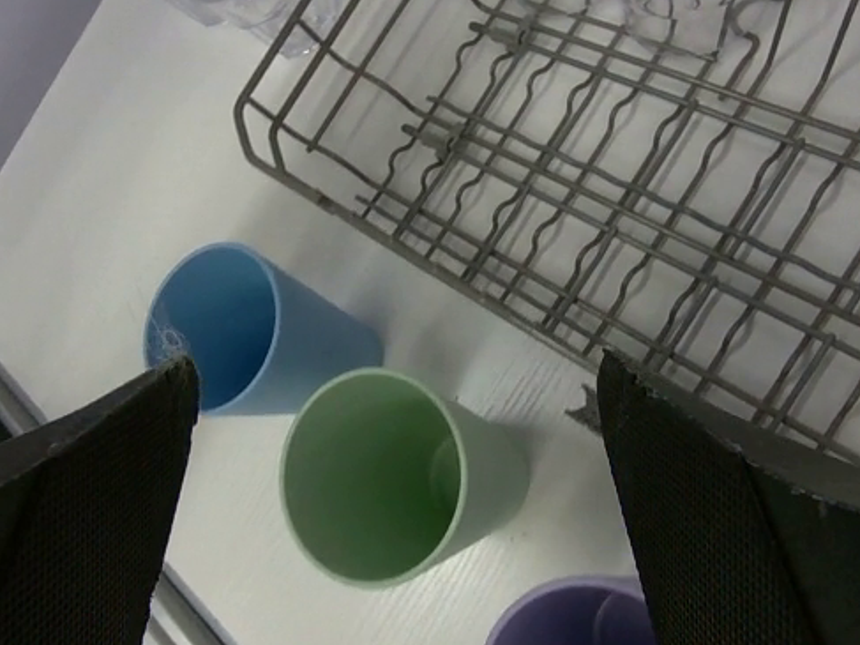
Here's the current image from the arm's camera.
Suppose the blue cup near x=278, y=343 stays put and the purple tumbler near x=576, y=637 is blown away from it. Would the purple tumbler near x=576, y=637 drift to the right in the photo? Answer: yes
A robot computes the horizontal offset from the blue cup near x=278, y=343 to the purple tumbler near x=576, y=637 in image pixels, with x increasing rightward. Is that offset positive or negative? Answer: positive
